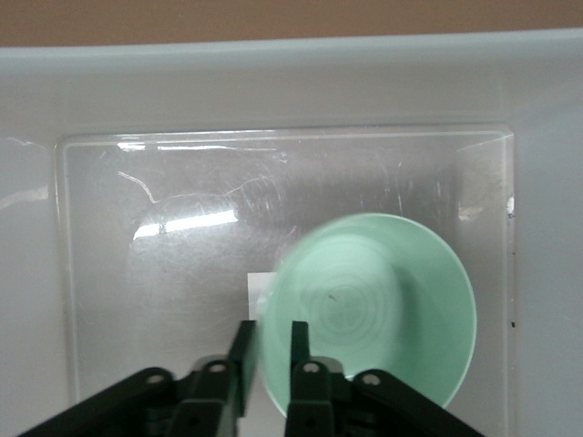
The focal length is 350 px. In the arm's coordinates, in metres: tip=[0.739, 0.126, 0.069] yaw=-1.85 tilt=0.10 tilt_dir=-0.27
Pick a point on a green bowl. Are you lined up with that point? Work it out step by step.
Green bowl: pixel (379, 287)
Spot straight below the gripper: (275, 336)
Gap right in the image ≈ 0.061 m
Gap up in the image ≈ 0.023 m
Image right, in the arm's axes = (cos(yaw), sin(yaw)) = (cos(-1.85), sin(-1.85)) = (-0.276, -0.961)
Image up, in the arm's axes = (-sin(yaw), cos(yaw)) = (0.961, -0.276)
Move = gap right × image right + gap up × image up = 0.061 × (-0.276, -0.961) + 0.023 × (0.961, -0.276) = (0.005, -0.065) m
Target = tip + move = (0.739, 0.126) + (0.005, -0.065) = (0.744, 0.061) m
Distance to move = √(0.005² + (-0.065)²) = 0.065 m
Lined up (within 0.02 m)? 0.065 ≥ 0.02, so no
